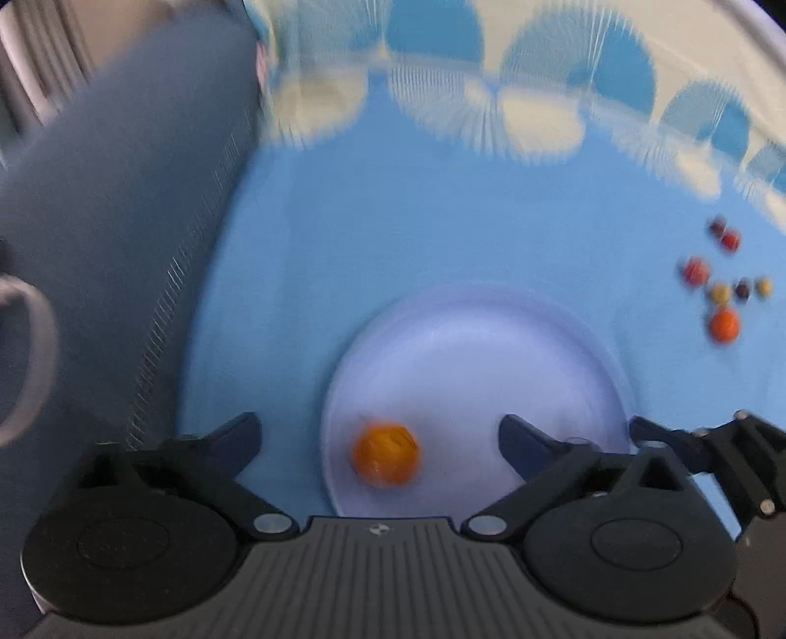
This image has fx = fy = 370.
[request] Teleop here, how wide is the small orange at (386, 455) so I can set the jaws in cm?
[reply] About 4 cm.
